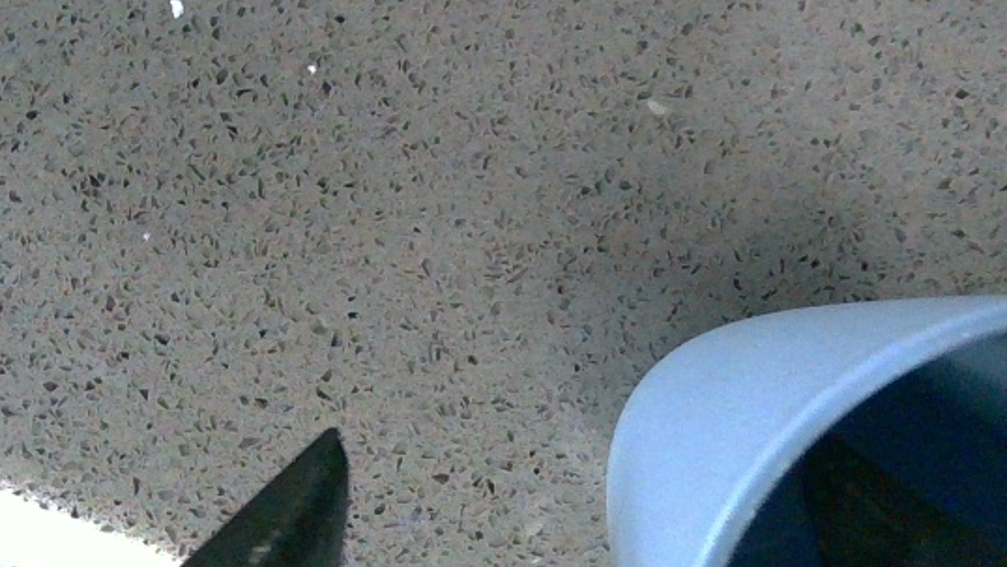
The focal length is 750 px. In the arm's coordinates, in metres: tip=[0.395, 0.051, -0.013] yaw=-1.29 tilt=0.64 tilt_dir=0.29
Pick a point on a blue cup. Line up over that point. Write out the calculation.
Blue cup: pixel (744, 436)
Spot straight below the gripper: (534, 429)
Gap right in the image ≈ 0.014 m
Gap up in the image ≈ 0.005 m
Image right, in the arm's axes = (cos(yaw), sin(yaw)) = (cos(-1.29), sin(-1.29)) = (0.277, -0.961)
Image up, in the arm's axes = (-sin(yaw), cos(yaw)) = (0.961, 0.277)
Move = gap right × image right + gap up × image up = 0.014 × (0.277, -0.961) + 0.005 × (0.961, 0.277) = (0.009, -0.012) m
Goal = tip + move = (0.395, 0.051) + (0.009, -0.012) = (0.404, 0.039) m
Length of the move = √(0.009² + (-0.012)²) = 0.015 m
Lined up to begin with (within 0.02 m)? 0.015 < 0.02, so yes
